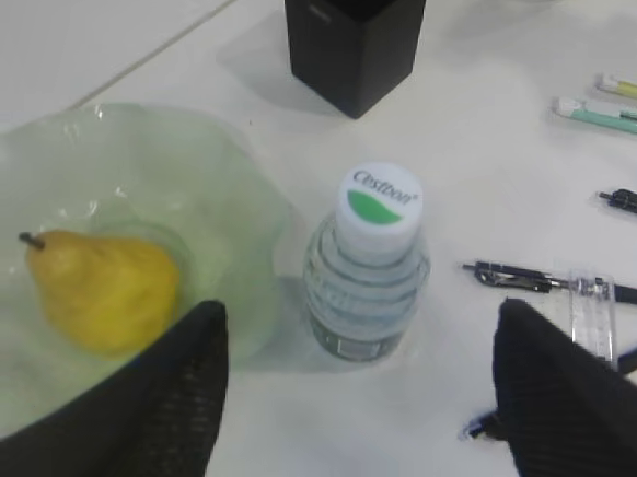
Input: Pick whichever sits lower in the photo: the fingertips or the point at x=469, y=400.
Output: the point at x=469, y=400
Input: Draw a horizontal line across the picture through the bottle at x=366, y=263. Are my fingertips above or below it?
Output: below
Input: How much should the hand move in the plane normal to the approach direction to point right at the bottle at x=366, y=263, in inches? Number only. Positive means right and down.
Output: [0.1, 1.1]
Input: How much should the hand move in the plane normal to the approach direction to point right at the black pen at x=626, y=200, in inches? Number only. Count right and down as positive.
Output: [7.5, 2.7]
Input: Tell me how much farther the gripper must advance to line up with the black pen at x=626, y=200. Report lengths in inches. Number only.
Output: 10.2
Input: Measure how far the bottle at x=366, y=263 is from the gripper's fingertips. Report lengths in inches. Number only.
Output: 3.6
